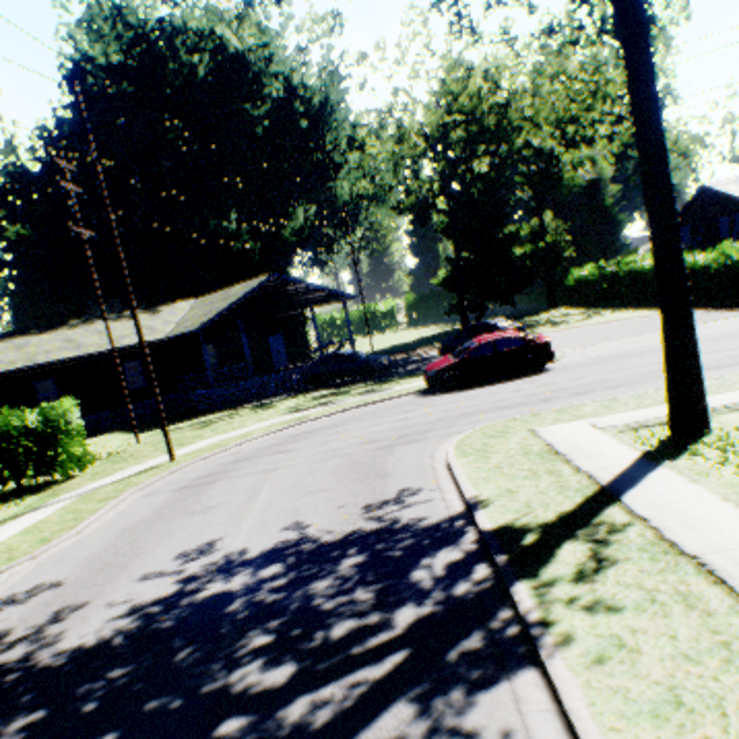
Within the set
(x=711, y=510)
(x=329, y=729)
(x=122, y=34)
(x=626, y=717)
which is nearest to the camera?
(x=626, y=717)

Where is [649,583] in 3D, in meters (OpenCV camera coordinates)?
(3.08, 2.41, 7.33)

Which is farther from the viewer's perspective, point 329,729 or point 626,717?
point 329,729

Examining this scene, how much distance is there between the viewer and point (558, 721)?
5.41 metres

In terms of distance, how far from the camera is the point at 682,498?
9.71 meters

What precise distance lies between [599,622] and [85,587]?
850 cm

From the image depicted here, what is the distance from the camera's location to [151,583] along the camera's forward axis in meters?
10.5

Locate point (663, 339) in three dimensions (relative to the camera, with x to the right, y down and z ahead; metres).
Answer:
(5.60, -0.48, 13.27)

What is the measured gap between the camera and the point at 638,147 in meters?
12.8

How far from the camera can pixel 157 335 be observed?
1519 inches

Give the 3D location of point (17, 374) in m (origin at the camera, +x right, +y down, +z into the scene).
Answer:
(-18.87, 0.40, 34.26)

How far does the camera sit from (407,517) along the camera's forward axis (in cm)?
1150

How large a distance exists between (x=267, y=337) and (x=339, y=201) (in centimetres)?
3010

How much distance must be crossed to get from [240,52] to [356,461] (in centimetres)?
4893

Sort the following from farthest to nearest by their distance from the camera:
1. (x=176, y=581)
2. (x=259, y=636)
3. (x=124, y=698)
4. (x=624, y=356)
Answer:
(x=624, y=356) → (x=176, y=581) → (x=259, y=636) → (x=124, y=698)

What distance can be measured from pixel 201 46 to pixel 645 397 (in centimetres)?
4623

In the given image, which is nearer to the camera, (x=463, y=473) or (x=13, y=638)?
(x=13, y=638)

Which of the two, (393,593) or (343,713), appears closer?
(343,713)

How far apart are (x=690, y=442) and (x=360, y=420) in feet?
39.5

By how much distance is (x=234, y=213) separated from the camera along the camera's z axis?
179ft

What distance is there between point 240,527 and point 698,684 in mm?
9040

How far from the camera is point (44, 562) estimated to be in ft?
42.1

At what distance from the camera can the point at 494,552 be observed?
29.4 feet
